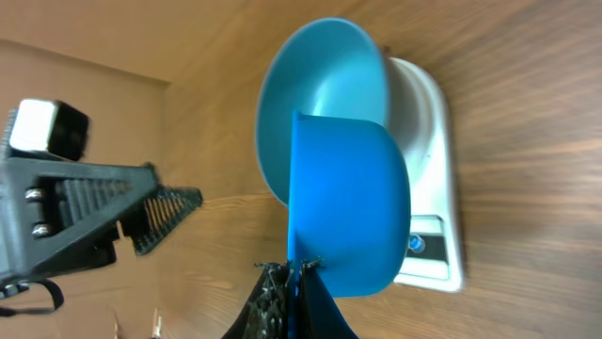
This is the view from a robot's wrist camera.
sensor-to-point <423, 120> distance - 254 mm
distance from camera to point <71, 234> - 164 mm
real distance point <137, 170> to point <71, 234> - 47 mm
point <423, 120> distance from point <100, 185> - 239 mm
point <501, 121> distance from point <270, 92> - 213 mm
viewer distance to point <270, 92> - 323 mm
